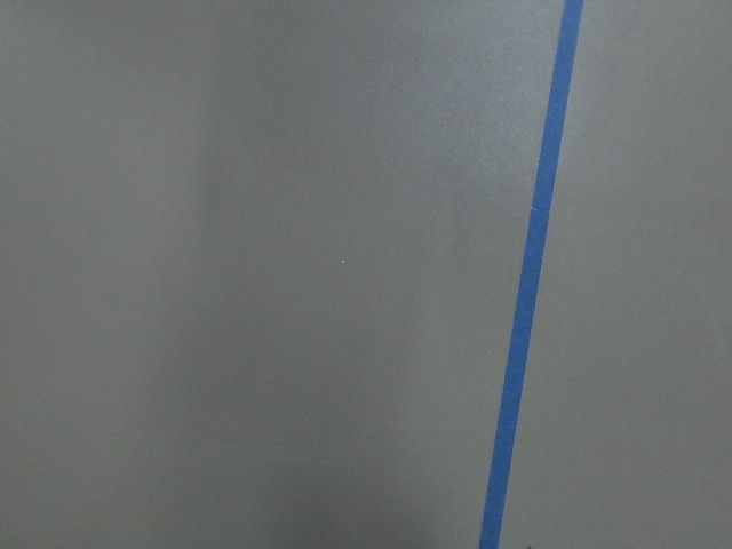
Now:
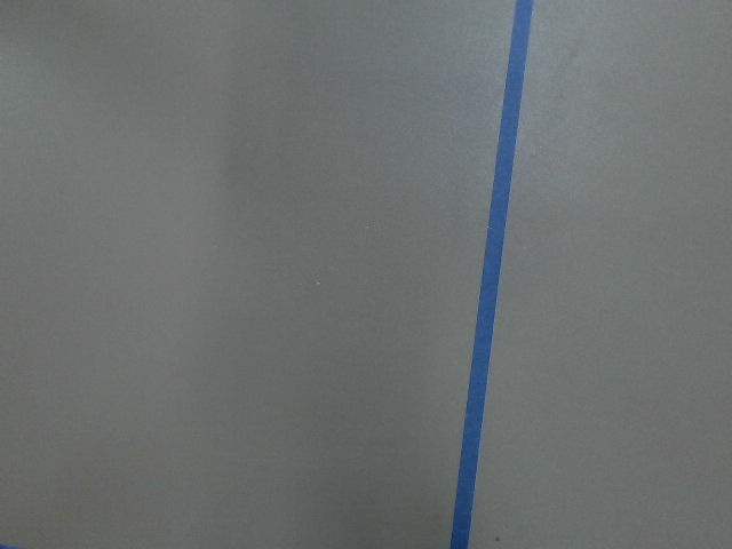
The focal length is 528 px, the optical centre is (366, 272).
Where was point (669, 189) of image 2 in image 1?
[728, 175]
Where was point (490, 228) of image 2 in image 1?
[533, 209]
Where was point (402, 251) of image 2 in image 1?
[436, 230]
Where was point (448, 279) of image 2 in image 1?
[486, 263]
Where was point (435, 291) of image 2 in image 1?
[471, 275]
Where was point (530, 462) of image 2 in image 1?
[567, 465]
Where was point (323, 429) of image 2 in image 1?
[342, 422]
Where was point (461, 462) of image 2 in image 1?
[493, 463]
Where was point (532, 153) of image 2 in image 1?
[582, 130]
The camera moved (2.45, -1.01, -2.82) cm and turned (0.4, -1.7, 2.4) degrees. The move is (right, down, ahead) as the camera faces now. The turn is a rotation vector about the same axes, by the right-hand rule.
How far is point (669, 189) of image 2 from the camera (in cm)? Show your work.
Same point in image 1: (728, 175)
Lens distortion: small
Corrected for the turn = (728, 175) rotated by (-0.4, 1.7, -2.4) degrees = (747, 161)
Shift in x = 747 − 669 = 78 px
Pixels from centre = 747 − 366 = 381 px
Depth = (focal length × move right − pixels from centre × move ahead) ÷ shift = (528 × 2.45 − 381 × (-2.82)) ÷ 78 = (1293.6 − (-1074.42)) ÷ 78 = 2368.02 ÷ 78 = 30.4 cm
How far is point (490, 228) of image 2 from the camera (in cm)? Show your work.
Same point in image 1: (533, 209)
Lens distortion: small
Corrected for the turn = (533, 209) rotated by (-0.4, 1.7, -2.4) degrees = (547, 205)
Shift in x = 547 − 490 = 57 px
Pixels from centre = 547 − 366 = 181 px
Depth = (focal length × move right − pixels from centre × move ahead) ÷ shift = (528 × 2.45 − 181 × (-2.82)) ÷ 57 = (1293.6 − (-510.42)) ÷ 57 = 1804.02 ÷ 57 = 31.6 cm
